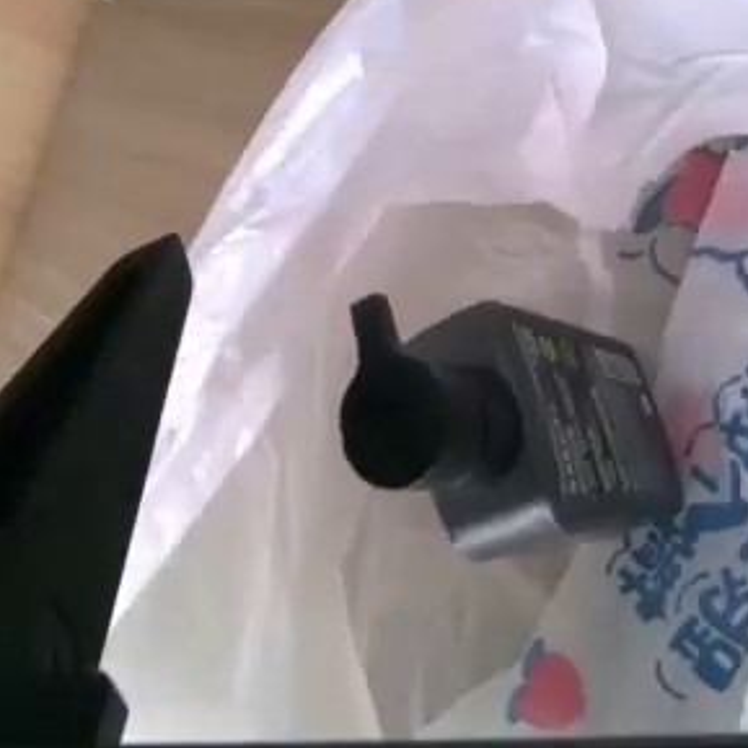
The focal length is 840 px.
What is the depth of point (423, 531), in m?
0.322
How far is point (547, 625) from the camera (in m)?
0.286
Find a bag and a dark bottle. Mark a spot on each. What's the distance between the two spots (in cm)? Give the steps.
Bag: pixel (632, 84), depth ≈ 24.0 cm
Dark bottle: pixel (498, 412), depth ≈ 20.1 cm
Gap in the image plane ≈ 9.8 cm
Depth gap = 24.0 - 20.1 = 3.9 cm
Distance = √(gap in the image plane² + depth gap²) = √(9.8² + 3.9²) = 10.5 cm
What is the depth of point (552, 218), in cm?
30.5
